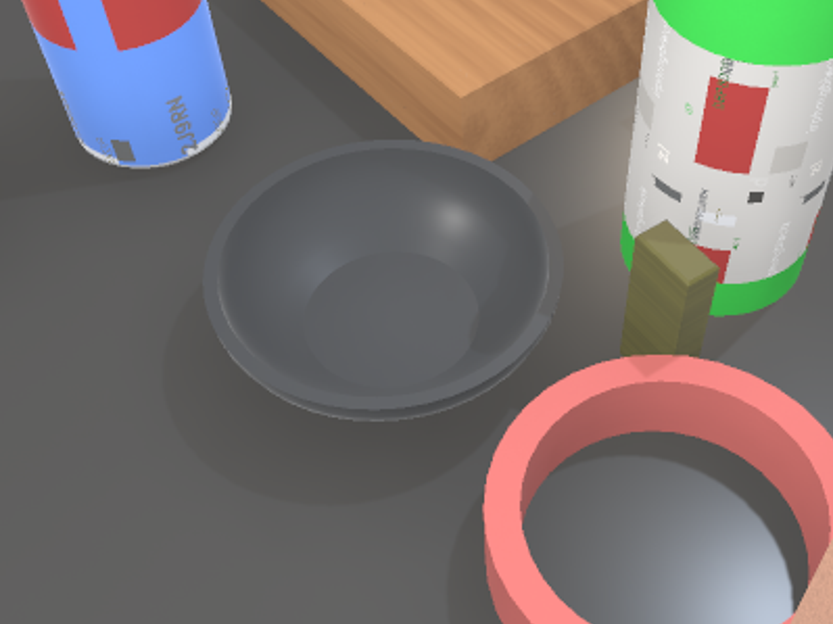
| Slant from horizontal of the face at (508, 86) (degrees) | 89 |
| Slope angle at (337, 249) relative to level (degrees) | 33 |
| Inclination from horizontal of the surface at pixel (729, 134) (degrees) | 90 |
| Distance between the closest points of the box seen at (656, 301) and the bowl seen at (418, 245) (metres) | 0.018 |
